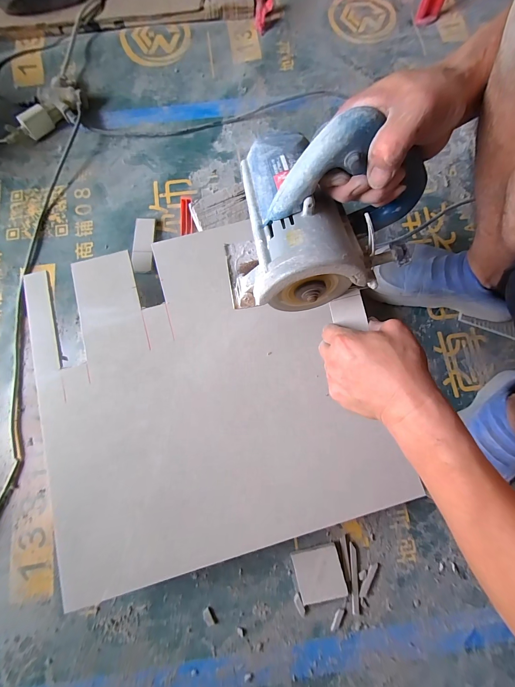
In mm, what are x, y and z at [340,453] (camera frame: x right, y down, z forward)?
(120, 160, 393)

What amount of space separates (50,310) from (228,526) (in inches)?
17.23

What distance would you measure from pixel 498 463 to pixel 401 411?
29.3 cm

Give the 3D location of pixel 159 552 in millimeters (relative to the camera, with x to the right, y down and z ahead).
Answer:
(-133, 284, 367)

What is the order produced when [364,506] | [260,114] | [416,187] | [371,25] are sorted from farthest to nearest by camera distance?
[371,25] → [260,114] → [364,506] → [416,187]

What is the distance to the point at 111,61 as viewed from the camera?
1.969 ft

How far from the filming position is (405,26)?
2.106 ft

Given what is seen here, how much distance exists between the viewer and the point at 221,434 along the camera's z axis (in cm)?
39.9

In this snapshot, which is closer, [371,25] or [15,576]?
[15,576]

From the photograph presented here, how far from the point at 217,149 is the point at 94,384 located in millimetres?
521

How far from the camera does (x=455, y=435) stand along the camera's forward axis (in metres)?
0.216

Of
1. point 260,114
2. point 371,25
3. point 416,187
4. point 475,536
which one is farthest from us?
point 371,25

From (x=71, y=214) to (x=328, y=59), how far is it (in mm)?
669

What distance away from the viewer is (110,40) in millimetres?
600

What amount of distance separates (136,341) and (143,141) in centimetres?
44.4

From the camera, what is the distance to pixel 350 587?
0.409m

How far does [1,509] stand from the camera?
43.2 centimetres

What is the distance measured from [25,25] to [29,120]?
270 mm

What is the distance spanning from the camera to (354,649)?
399mm

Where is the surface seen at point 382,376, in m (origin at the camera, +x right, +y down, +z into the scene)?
(0.114, 0.030, 0.247)

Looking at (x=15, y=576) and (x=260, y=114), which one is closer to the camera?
(x=15, y=576)

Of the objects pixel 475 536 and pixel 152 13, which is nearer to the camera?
pixel 475 536

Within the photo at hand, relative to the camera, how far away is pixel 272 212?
0.271 m
